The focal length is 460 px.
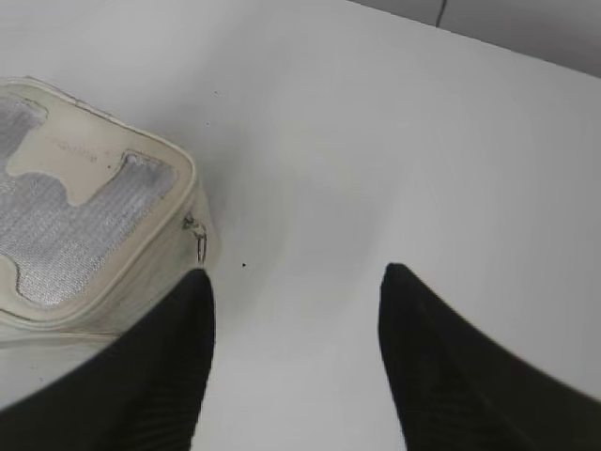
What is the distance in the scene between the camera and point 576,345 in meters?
0.385

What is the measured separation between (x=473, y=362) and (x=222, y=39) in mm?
528

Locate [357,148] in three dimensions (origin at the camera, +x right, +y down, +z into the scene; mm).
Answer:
(56, -61, 472)

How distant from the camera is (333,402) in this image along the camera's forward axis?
36.7 centimetres

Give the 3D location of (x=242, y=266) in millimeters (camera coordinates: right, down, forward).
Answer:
(-54, 52, 416)

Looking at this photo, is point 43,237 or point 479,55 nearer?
point 43,237

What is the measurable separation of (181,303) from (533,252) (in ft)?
1.316

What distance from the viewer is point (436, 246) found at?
1.391ft

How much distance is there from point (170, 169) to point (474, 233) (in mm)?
284

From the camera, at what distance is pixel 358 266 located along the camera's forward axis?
0.416 meters

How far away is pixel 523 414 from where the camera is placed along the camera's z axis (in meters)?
0.061

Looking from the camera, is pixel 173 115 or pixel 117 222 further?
pixel 173 115

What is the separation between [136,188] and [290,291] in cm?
17.5

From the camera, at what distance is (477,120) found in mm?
486

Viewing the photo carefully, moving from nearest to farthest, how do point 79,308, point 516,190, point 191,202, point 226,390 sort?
1. point 79,308
2. point 191,202
3. point 226,390
4. point 516,190

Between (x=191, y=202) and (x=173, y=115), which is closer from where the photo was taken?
(x=191, y=202)

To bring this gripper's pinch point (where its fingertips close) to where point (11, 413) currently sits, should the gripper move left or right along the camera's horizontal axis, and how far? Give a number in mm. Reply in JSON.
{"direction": "left", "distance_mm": 38}

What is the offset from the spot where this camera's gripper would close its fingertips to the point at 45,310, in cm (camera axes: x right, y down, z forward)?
(-13.9, 3.0, 13.1)

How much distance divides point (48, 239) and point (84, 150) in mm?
62

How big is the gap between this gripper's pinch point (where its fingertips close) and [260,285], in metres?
0.293

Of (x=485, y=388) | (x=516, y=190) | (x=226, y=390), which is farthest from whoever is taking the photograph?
(x=516, y=190)

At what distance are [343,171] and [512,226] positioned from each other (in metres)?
0.166

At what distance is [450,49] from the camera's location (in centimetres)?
53.0

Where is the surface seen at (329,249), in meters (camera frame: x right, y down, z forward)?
(0.024, 0.038, 0.423)

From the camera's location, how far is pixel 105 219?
276 mm

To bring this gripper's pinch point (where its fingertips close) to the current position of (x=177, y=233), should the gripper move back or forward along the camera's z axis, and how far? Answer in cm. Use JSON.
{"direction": "forward", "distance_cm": 18.4}

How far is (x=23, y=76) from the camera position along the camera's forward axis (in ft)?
1.695
